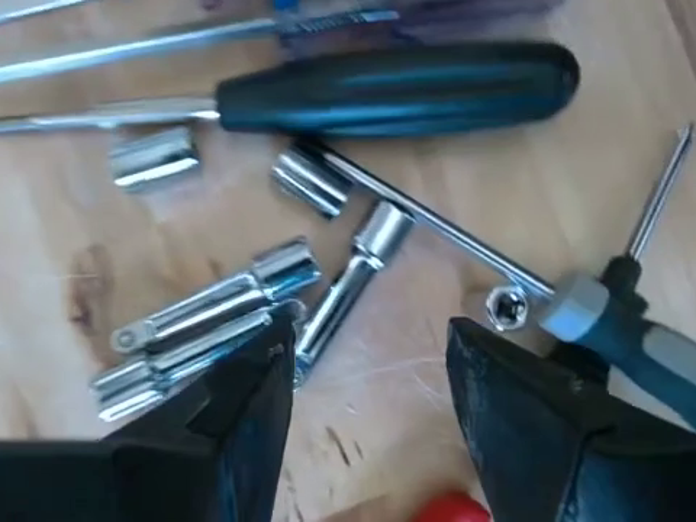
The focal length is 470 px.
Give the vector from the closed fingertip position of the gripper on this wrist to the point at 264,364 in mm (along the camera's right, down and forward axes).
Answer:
(-19, -1, -32)

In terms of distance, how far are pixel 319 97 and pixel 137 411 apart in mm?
121

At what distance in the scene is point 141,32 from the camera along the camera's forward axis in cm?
16.5

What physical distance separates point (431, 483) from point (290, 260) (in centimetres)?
9.4

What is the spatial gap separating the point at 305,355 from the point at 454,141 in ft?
0.312

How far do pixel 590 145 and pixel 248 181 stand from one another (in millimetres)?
130

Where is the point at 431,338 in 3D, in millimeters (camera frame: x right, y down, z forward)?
(30, 28, 171)

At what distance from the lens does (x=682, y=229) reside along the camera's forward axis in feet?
0.608

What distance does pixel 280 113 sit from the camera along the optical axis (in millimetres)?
153

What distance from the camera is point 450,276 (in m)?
0.173

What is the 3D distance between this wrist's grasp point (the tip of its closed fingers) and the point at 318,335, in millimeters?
53

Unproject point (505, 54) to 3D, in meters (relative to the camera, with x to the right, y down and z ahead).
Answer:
(0.050, -0.066, 0.151)

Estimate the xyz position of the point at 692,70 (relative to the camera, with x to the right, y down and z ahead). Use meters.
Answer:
(0.136, -0.075, 0.190)

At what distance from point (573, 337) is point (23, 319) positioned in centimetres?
17.8

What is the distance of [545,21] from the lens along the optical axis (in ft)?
0.604

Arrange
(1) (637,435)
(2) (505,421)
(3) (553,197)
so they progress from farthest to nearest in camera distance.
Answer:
(3) (553,197) → (2) (505,421) → (1) (637,435)

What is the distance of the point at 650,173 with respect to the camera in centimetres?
18.5

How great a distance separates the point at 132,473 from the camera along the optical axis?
0.112 feet

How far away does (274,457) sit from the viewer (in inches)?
3.21

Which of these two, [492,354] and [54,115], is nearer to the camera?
[492,354]

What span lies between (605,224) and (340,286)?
105mm

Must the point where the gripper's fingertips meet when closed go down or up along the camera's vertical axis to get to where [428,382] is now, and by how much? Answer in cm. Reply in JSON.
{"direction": "down", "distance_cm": 2.5}

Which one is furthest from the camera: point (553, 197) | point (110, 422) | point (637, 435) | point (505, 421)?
point (553, 197)

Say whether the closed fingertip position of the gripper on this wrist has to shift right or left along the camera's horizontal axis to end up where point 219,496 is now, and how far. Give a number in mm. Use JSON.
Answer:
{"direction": "left", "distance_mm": 20}

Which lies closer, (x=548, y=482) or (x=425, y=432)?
(x=548, y=482)

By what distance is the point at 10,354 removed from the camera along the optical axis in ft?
0.500

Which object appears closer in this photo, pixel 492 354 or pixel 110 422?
pixel 492 354
